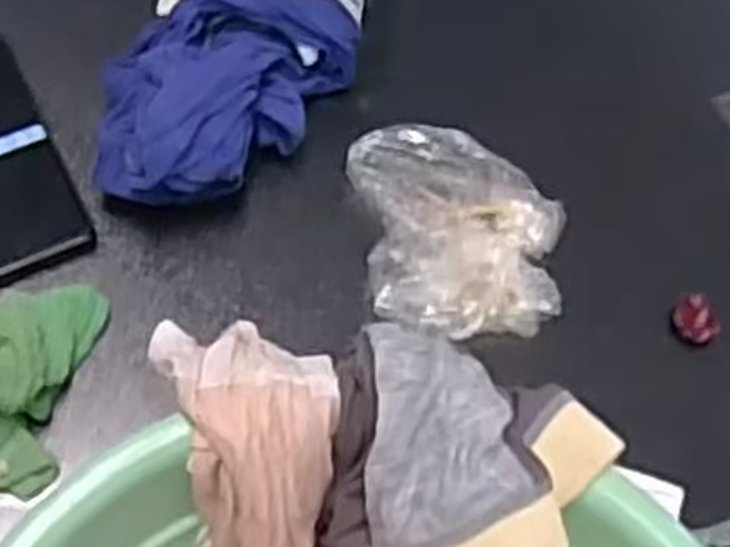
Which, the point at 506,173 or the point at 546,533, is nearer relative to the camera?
the point at 546,533

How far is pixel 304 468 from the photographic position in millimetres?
501

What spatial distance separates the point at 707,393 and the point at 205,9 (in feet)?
1.17

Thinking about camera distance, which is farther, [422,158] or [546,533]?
[422,158]

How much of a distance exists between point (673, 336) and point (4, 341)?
0.37m

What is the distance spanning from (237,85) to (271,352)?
0.653ft

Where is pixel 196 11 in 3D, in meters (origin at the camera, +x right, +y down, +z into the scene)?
(-0.099, -0.154, 0.667)

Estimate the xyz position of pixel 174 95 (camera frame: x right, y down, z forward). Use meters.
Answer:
(-0.105, -0.098, 0.631)

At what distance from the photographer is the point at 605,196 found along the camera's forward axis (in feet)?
2.33

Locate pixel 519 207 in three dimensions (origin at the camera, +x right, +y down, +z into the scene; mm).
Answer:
(90, -40, 703)

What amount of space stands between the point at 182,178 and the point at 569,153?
25.2cm

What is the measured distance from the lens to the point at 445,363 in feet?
1.67

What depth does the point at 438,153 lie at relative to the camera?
2.287 feet

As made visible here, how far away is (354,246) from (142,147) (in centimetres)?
14.2

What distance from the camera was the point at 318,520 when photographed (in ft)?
1.71

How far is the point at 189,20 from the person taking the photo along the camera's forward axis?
664 millimetres

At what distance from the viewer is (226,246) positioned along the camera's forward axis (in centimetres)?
68.1

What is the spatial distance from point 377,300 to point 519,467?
0.19 meters

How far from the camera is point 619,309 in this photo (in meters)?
0.69

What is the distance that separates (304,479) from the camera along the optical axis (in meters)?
0.50
